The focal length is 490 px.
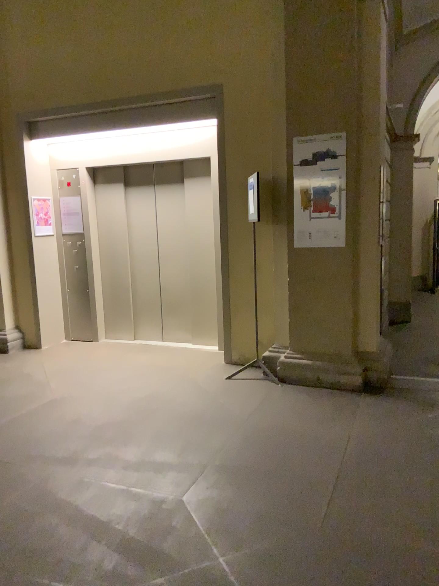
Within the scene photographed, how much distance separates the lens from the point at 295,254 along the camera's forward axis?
4.16 m

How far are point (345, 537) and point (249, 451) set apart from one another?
3.04ft

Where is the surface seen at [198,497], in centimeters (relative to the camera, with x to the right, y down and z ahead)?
(-10, 109, 252)

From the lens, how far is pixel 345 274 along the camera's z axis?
4070 mm

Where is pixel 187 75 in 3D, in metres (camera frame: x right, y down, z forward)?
(-0.29, -1.99, 4.58)

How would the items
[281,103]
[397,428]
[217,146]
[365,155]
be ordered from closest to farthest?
1. [397,428]
2. [365,155]
3. [281,103]
4. [217,146]

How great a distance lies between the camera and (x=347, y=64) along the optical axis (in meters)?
3.81

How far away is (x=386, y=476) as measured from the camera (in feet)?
8.77

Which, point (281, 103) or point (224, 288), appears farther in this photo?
point (224, 288)

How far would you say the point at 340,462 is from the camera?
9.28 feet

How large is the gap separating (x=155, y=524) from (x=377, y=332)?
2.66 metres

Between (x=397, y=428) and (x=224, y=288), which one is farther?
(x=224, y=288)

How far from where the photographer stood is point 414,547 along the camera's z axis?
2.09m

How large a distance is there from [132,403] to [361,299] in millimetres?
2080

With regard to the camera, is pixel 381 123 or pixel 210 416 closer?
pixel 210 416

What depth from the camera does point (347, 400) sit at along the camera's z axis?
3770 millimetres

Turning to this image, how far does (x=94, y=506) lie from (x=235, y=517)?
728 millimetres

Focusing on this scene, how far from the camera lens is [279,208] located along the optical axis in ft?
13.9

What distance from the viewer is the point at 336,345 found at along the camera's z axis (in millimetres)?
4152

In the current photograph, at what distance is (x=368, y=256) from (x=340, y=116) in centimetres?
115

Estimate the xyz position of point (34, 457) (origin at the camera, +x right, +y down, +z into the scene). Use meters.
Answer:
(-1.14, 1.06, 3.01)

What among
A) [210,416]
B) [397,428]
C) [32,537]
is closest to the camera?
[32,537]

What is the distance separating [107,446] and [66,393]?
1.14m
